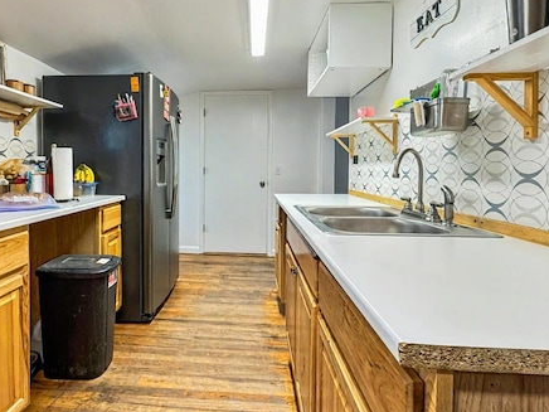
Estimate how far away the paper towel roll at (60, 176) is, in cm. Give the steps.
Edges: (61, 147), (63, 200)
Actual size ~ 33.2 cm
Apparent size = sqrt((63 - 61)**2 + (200 - 147)**2) = 53 px
Focal length ~ 360 px
Depth = focal length * actual size / apparent size = 360 * 33.2 / 53 = 225.5 cm
